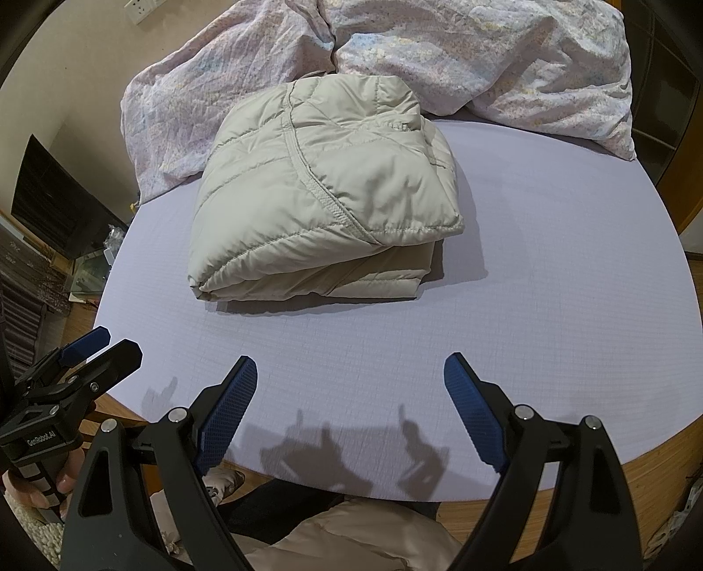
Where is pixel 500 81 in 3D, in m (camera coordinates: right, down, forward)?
(0.237, -0.327, 0.287)

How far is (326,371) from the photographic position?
10.28 inches

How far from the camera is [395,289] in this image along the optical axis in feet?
0.86

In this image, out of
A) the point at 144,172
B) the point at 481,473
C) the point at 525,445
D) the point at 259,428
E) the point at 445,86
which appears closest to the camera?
the point at 525,445

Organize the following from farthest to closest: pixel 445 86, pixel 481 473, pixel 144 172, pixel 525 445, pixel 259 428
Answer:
1. pixel 144 172
2. pixel 445 86
3. pixel 259 428
4. pixel 481 473
5. pixel 525 445

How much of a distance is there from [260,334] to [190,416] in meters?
0.23

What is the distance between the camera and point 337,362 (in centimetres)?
26.2

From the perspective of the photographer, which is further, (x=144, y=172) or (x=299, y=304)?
(x=144, y=172)

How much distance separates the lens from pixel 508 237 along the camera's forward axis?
0.27m

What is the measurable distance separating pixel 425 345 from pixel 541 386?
0.13 m

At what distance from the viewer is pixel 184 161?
18.08 inches

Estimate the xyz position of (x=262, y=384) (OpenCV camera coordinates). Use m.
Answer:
(-0.095, 0.106, 0.269)

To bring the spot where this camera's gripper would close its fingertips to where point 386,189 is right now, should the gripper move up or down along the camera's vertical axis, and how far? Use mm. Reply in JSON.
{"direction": "up", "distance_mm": 115}

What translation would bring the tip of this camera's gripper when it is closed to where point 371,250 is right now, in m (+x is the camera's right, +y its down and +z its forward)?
(0.016, -0.067, 0.095)

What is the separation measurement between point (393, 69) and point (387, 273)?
1.073ft

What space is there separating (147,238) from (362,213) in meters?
0.51

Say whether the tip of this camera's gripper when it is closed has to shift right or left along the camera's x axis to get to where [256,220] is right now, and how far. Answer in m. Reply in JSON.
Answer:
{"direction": "left", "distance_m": 0.080}

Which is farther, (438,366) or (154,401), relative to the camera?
(154,401)

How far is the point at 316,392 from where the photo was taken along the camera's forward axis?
9.98 inches

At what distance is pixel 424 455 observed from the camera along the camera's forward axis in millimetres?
205

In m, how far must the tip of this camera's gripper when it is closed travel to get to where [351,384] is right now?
0.13

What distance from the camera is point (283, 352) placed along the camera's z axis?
0.28 meters

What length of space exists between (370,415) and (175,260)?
1.284 ft

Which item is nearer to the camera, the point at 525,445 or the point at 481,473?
the point at 525,445

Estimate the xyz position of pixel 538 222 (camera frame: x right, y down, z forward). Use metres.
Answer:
(0.231, -0.080, 0.269)

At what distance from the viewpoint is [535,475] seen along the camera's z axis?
1.73 inches

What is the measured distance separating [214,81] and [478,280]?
54.2cm
